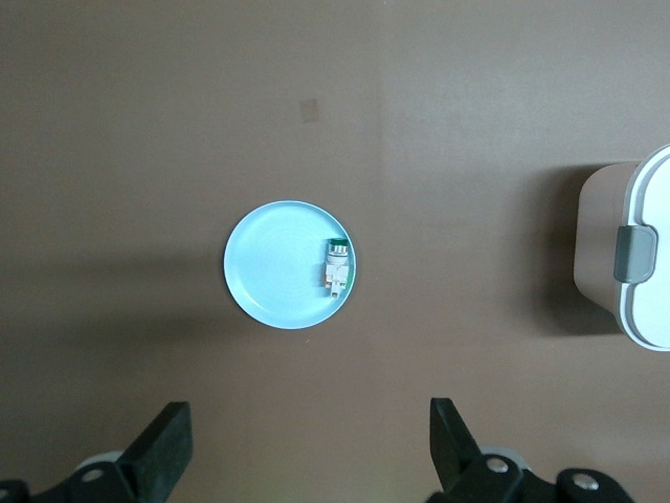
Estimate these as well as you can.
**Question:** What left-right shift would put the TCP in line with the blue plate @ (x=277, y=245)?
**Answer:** left: 0.077m

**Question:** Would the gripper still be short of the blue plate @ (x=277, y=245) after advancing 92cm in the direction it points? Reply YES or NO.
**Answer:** NO

